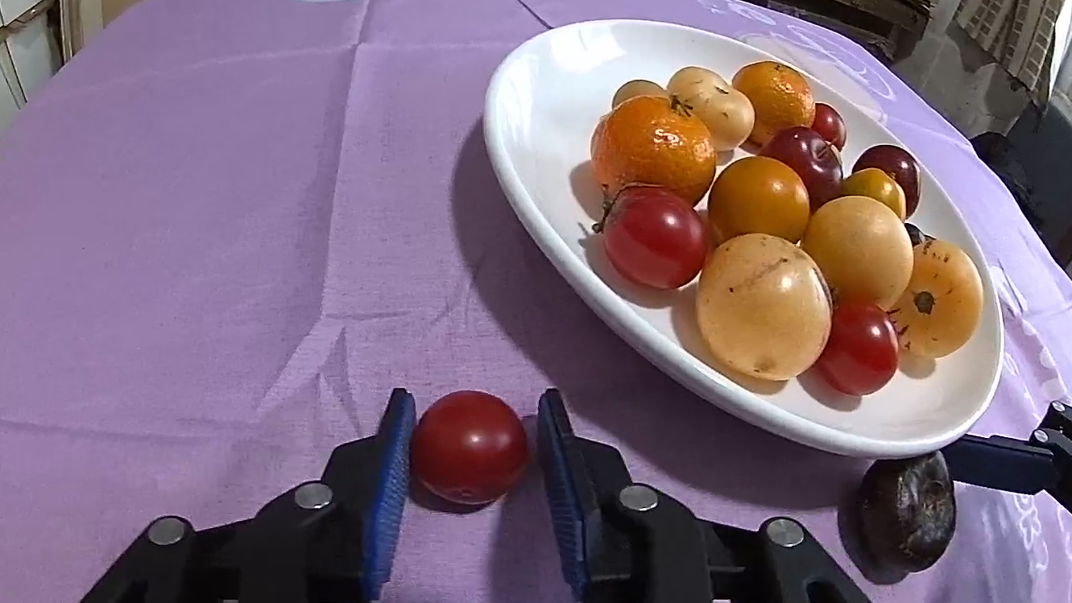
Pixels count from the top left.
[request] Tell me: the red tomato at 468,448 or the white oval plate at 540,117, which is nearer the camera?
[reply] The red tomato is nearer.
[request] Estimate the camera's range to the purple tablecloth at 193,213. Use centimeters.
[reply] It's 17.8 cm away.
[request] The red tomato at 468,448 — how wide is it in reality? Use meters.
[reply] Best guess: 0.028 m.
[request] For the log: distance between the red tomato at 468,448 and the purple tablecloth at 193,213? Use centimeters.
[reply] Looks like 14.9 cm.
